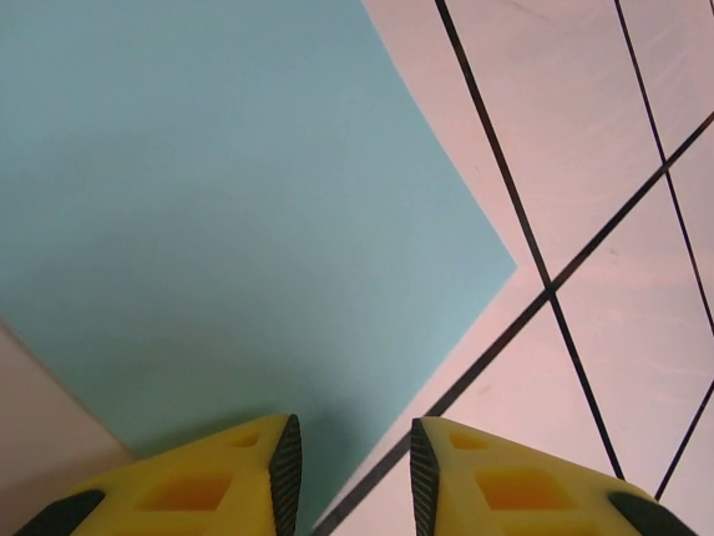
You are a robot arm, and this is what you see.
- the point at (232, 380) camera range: 9.2 cm
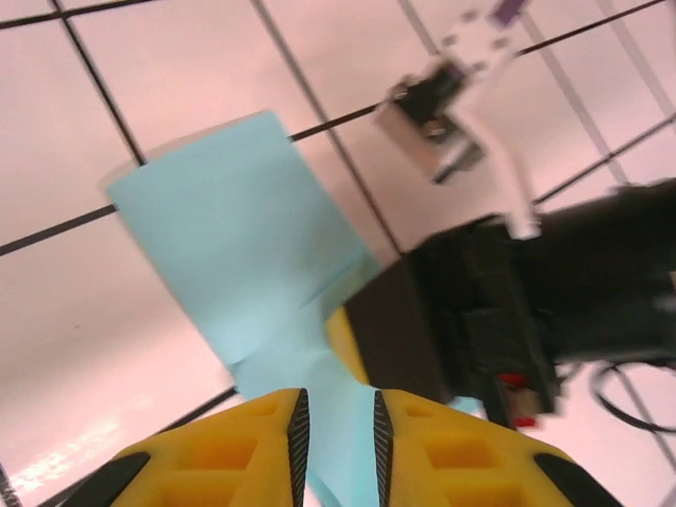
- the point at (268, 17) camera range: 24.2 cm
